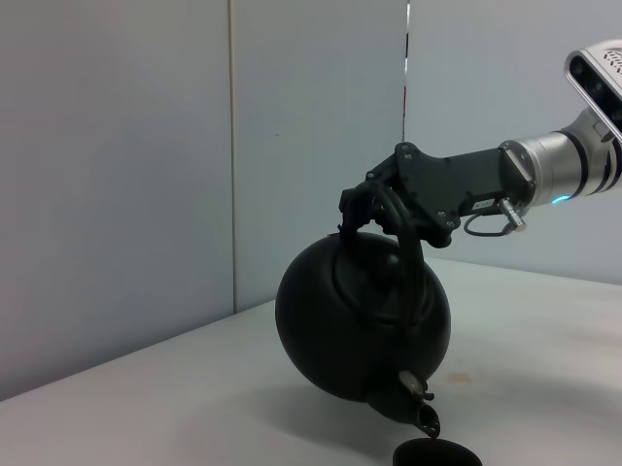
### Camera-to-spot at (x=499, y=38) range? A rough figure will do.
34 inches

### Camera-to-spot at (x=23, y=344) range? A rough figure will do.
20 inches

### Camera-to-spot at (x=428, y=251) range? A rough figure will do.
39 inches

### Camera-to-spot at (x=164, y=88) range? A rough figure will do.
23 inches

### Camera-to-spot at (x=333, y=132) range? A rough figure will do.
32 inches

